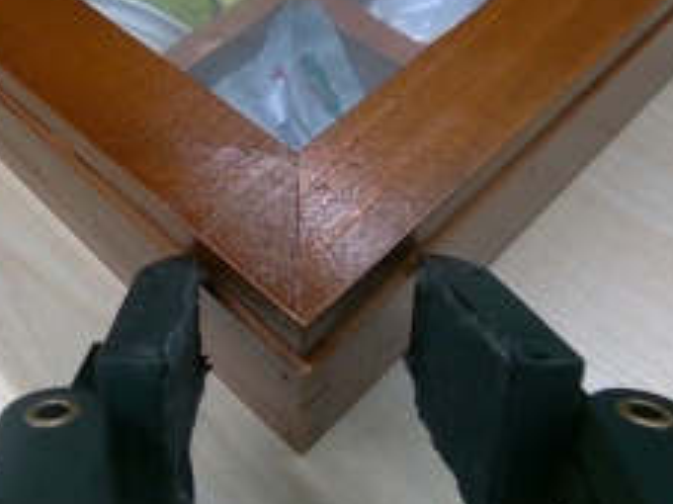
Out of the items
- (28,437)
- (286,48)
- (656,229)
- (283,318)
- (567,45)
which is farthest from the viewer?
(656,229)

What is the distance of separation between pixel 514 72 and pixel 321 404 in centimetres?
5.9

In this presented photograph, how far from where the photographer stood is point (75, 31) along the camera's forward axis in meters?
0.110

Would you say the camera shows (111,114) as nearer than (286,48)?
Yes

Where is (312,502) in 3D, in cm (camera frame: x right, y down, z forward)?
(-0.5, 5.3, 13.6)

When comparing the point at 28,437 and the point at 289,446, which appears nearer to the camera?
the point at 28,437

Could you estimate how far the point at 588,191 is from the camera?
18.3 cm

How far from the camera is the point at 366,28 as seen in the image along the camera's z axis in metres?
0.138

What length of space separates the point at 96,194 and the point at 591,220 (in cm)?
12.9

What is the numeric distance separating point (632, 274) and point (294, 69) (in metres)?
0.100

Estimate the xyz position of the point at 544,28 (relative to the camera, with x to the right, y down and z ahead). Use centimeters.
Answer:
(3.1, -3.4, 10.4)

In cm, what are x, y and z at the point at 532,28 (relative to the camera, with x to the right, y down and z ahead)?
(3.0, -3.4, 10.4)

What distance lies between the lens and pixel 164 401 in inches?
2.66

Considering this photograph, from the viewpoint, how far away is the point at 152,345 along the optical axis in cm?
6.8

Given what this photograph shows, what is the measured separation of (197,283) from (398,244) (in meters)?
0.027

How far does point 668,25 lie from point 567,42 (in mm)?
43

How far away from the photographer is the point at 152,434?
0.068 m

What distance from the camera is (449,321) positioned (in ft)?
0.278

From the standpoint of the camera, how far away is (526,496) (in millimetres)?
76

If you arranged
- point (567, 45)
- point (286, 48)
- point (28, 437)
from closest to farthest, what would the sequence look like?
1. point (28, 437)
2. point (567, 45)
3. point (286, 48)

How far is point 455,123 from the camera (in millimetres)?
94

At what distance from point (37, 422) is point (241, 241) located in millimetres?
33
